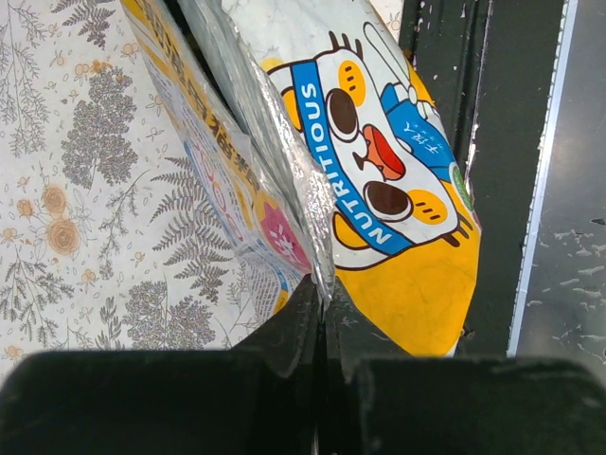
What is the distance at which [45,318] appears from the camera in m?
0.48

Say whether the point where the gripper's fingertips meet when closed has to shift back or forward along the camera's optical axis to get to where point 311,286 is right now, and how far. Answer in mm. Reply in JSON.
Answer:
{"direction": "back", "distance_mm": 22}

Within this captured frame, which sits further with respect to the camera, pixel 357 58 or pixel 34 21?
pixel 34 21

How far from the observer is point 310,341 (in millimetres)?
87

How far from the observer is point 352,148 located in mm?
201

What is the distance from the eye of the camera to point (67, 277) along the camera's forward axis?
1.528 ft

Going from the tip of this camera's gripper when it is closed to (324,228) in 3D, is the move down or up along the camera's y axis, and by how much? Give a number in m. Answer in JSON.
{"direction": "up", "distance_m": 0.020}

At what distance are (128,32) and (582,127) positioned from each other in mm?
440

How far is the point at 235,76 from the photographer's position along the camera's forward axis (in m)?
0.14

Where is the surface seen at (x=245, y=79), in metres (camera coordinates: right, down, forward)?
(-0.019, -0.049, 0.136)

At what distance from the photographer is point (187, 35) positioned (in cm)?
14.8

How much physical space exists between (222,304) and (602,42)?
0.42 metres

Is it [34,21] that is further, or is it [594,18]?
[34,21]

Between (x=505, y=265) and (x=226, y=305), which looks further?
(x=226, y=305)

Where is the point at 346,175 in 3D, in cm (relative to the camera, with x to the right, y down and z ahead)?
(2.0, -2.4, 19.1)

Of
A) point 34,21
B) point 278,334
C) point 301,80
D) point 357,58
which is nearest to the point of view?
point 278,334

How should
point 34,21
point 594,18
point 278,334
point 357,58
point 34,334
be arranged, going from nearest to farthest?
point 278,334 < point 357,58 < point 594,18 < point 34,21 < point 34,334

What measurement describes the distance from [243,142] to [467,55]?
0.945ft

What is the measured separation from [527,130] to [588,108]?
0.05 metres

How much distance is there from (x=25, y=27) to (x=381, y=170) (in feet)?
1.48

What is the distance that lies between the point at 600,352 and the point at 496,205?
0.16 m

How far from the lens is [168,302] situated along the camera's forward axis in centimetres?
44.0

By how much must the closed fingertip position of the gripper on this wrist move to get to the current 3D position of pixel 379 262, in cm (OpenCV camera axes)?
(2.5, -0.6, 2.4)

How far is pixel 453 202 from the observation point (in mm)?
207

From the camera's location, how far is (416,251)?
18.1 centimetres

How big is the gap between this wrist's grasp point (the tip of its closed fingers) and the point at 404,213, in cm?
6.6

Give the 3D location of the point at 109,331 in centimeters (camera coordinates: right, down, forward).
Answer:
(-21.3, 11.5, 46.0)
